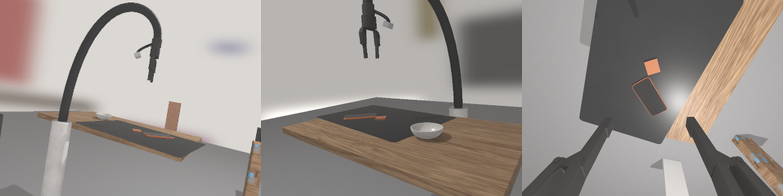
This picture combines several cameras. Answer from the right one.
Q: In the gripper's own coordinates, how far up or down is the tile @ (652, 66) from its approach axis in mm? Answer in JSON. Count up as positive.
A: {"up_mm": 28}
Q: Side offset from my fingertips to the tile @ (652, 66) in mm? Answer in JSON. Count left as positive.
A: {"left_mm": -4}
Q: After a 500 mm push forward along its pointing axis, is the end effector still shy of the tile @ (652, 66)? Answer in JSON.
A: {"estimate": false}
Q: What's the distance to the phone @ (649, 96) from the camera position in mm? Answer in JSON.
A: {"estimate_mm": 429}
